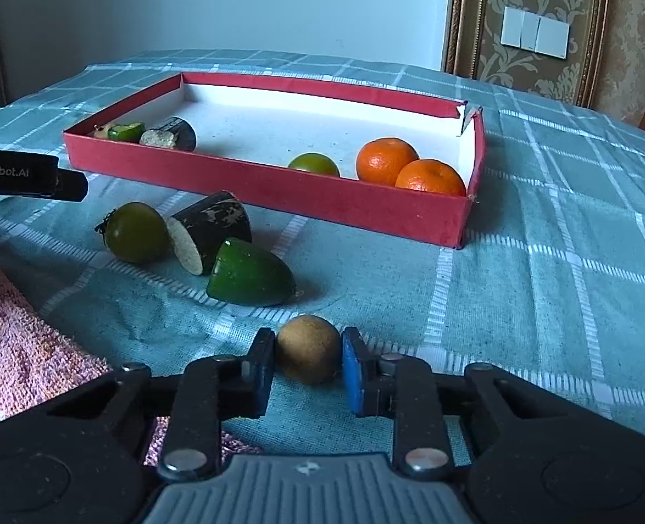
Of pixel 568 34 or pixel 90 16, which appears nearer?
pixel 568 34

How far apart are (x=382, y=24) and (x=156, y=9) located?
0.538 meters

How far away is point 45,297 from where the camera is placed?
0.598ft

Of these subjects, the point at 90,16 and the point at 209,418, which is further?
the point at 90,16

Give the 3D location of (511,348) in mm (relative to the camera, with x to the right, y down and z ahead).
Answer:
(89, 41, 176)

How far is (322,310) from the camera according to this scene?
19.1cm

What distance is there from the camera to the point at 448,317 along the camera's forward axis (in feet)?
0.631

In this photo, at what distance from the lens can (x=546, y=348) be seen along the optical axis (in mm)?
175

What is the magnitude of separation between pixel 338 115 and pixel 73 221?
0.856ft

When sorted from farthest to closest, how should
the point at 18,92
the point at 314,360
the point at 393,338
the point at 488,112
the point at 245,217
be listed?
the point at 18,92 → the point at 488,112 → the point at 245,217 → the point at 393,338 → the point at 314,360

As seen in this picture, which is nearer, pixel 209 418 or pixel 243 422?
pixel 209 418

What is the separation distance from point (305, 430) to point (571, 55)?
99.5 centimetres

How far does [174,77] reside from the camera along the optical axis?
39.9 cm

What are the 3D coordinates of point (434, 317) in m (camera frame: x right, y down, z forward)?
(0.054, 0.027, 0.192)

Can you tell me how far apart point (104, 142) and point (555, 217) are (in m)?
0.340

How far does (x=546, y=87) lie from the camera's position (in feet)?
2.597

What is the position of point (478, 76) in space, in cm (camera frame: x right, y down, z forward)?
(35.0, -40.6, 79.7)

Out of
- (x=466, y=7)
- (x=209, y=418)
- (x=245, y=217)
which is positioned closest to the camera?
(x=209, y=418)

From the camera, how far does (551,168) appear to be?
0.341 meters

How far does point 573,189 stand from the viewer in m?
0.310

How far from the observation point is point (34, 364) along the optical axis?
134mm

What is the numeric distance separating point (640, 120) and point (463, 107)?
95.0 cm

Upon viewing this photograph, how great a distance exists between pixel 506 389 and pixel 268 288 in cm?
11.9
